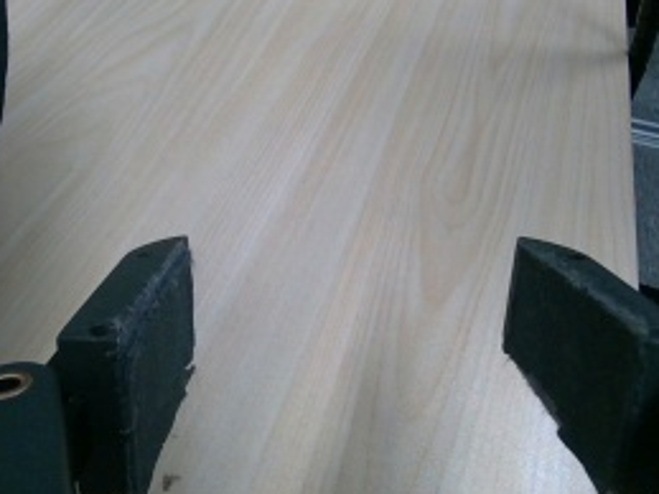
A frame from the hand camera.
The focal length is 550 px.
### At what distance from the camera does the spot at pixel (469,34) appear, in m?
0.314m

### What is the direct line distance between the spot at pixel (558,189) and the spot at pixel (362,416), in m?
0.133m

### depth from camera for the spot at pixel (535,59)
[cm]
30.0cm

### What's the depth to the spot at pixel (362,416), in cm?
17.0cm

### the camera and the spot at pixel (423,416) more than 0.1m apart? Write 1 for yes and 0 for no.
1

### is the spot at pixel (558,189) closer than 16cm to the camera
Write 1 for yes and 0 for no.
0

